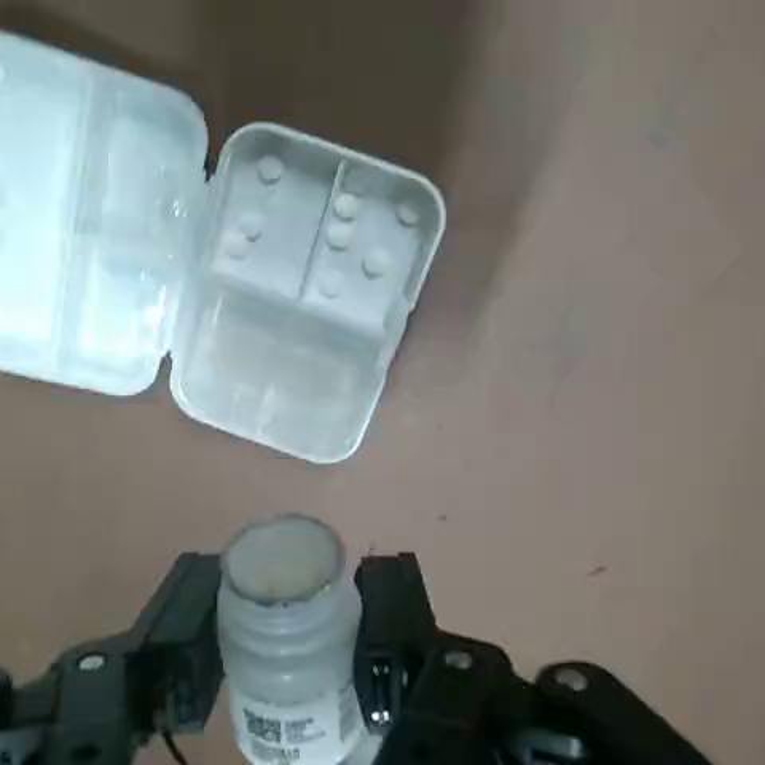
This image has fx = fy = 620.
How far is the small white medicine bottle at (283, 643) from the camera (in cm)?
11.9
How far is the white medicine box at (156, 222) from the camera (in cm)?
22.1
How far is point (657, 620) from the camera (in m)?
0.295
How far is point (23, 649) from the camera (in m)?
0.320
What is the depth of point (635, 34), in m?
0.187
